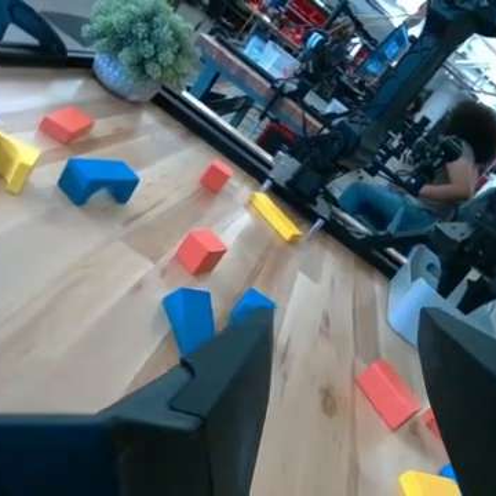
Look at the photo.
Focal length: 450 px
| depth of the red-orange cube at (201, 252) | 417 mm |
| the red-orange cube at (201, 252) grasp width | 40 mm |
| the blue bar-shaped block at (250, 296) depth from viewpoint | 401 mm |
